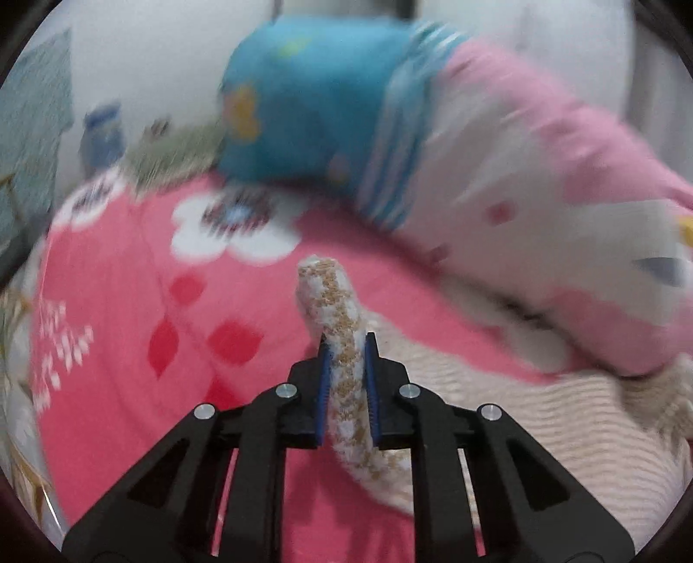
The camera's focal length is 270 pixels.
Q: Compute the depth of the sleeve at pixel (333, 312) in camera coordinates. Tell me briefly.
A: Its depth is about 12.3cm.
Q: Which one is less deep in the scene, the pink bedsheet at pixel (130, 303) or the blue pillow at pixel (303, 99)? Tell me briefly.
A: That's the pink bedsheet.
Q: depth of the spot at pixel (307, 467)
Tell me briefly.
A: 15.1cm, roughly.
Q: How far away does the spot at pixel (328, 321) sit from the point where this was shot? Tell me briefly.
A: I'd estimate 12.1cm.
